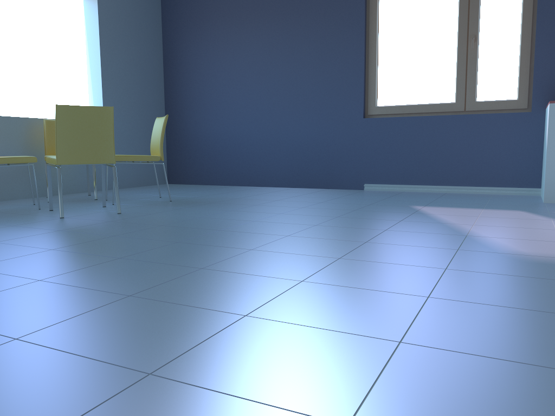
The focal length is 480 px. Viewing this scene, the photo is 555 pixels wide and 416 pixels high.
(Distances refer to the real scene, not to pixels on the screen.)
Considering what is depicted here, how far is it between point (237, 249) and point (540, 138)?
3255 mm

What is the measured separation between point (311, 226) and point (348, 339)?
1567mm

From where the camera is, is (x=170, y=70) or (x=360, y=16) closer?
(x=360, y=16)

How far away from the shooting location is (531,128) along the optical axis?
4.10m

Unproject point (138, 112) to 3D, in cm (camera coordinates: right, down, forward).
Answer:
(-157, -108, 545)

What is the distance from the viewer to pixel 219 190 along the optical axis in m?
4.96

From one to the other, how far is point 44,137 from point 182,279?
10.9 feet

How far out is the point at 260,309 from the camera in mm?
1261

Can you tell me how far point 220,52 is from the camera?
5.40 meters

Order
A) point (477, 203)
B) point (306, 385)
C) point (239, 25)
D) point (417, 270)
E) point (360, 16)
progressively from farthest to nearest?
point (239, 25), point (360, 16), point (477, 203), point (417, 270), point (306, 385)

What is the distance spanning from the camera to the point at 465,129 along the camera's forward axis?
4.34 meters

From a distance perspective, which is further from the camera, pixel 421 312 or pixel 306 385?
pixel 421 312

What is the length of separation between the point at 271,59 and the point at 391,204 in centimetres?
238

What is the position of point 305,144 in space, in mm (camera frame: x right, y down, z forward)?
(300, -670, 5060)

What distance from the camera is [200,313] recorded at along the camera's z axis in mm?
1232

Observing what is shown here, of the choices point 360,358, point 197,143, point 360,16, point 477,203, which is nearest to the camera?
point 360,358

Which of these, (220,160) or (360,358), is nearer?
(360,358)

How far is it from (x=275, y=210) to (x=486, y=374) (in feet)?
8.06

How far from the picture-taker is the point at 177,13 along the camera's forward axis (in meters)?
5.60

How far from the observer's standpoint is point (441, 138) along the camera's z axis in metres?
4.44

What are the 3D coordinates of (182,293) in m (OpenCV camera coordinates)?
(-0.28, 0.25, 1.41)

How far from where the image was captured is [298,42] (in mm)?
4967

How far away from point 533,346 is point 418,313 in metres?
0.28
